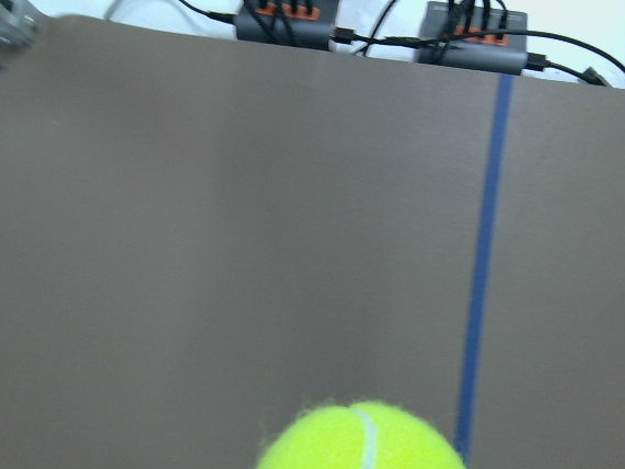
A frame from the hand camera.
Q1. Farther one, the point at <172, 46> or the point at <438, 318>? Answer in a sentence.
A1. Of the point at <172, 46> and the point at <438, 318>, the more remote from the camera is the point at <172, 46>.

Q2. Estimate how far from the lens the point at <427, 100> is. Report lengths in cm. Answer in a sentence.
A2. In this image, the depth of the point at <427, 100> is roughly 38.3 centimeters.

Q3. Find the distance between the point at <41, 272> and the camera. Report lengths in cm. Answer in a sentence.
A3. Seen from the camera, the point at <41, 272> lies at a depth of 40.0 centimeters.

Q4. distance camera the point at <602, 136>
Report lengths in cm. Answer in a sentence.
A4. Seen from the camera, the point at <602, 136> lies at a depth of 36.1 centimeters.

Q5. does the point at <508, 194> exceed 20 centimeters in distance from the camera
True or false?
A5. True

